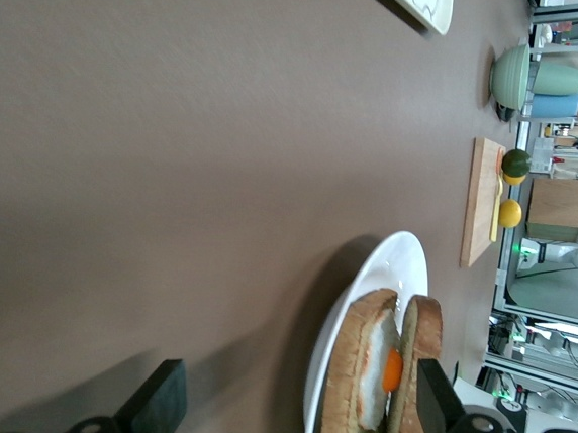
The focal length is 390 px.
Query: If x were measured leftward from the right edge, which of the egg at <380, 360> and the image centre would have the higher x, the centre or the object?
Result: the centre
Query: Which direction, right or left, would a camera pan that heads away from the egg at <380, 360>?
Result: left
